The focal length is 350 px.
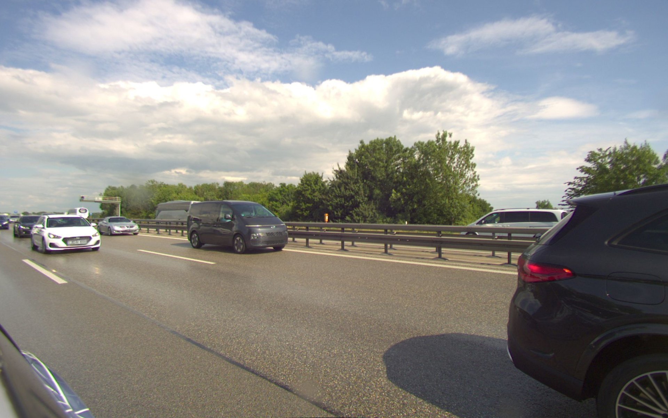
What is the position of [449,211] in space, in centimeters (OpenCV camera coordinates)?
(1263, 35, 3625)

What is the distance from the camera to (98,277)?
8.16 meters

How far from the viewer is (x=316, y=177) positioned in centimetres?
5207

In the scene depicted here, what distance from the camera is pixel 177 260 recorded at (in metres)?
11.1

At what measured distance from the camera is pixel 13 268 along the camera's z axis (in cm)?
994

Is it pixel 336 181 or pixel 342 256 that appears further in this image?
pixel 336 181

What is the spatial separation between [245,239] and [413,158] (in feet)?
112

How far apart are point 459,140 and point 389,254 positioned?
28790 millimetres

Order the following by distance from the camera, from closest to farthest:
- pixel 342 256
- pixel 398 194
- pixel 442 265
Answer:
pixel 442 265
pixel 342 256
pixel 398 194

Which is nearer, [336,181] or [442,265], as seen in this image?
[442,265]

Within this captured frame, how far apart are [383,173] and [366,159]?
7270 mm

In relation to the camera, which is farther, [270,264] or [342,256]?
[342,256]

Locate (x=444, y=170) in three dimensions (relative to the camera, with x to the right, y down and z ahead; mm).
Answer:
(12109, -3812, 36229)

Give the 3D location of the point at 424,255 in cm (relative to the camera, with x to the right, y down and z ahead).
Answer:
(339, 165, 1231)

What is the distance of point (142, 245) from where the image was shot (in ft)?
54.6

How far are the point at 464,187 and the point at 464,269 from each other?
102 feet

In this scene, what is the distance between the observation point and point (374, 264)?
9826 millimetres

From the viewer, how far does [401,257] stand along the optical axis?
37.1 feet

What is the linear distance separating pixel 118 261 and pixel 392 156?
38.7m

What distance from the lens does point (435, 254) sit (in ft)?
41.6

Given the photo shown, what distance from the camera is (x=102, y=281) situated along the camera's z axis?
25.9 ft

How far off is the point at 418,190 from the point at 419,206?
3.10 m

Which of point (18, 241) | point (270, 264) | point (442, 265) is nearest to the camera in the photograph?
point (442, 265)
